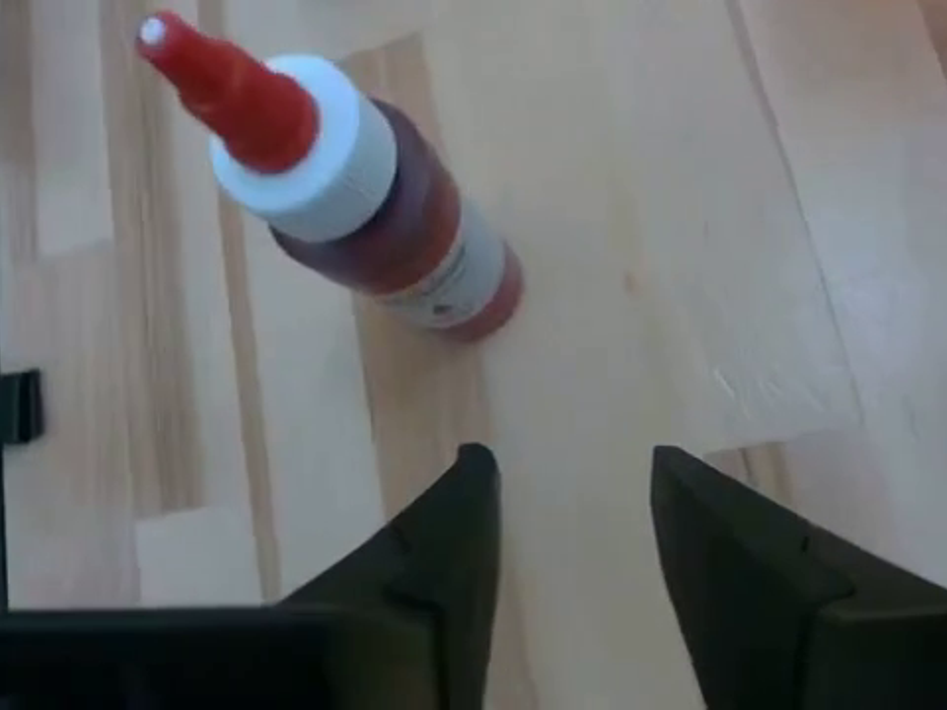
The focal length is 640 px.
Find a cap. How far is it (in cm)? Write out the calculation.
Pixel: (251, 105)
Edge pixels: (195, 118), (253, 59)
Size in pixels = √((253 − 195)² + (118 − 59)²) = 83 px
Physical size ≈ 1.1 cm
Distance = focal length × physical size / size in pixels = 640 × 1.1 / 83 = 8.5 cm
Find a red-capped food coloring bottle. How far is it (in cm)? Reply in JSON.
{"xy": [326, 164], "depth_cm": 9.8}
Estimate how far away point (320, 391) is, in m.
0.20
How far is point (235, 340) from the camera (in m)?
0.21
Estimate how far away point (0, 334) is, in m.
0.23
